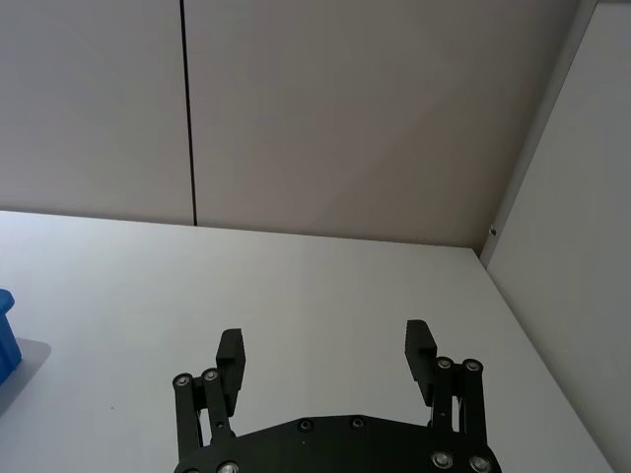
[request] Depth reading at point <89, 427>?
[reply] Approximately 31.1 centimeters.
[request] Would point <31, 22> be more than 90 centimeters from the camera in this shot? (yes/no)
[reply] No.
[request] depth from camera for point <210, 295>
[reply] Approximately 45.6 centimeters.
[request] When you look at this photo, can you tell me which of the two, point <182, 222> or point <356, 431>, is positioned farther away from the camera that took it?
[reply] Point <182, 222>.
[request] How much distance separates the camera from point <538, 316>?
[reply] Approximately 44.1 centimeters.
[request] Guess how far point <465, 350> is from the lens.
[reply] Approximately 42.2 centimeters.
[request] What's the 3D distance point <210, 295> to point <538, 316>?
[reply] Approximately 37.9 centimeters.
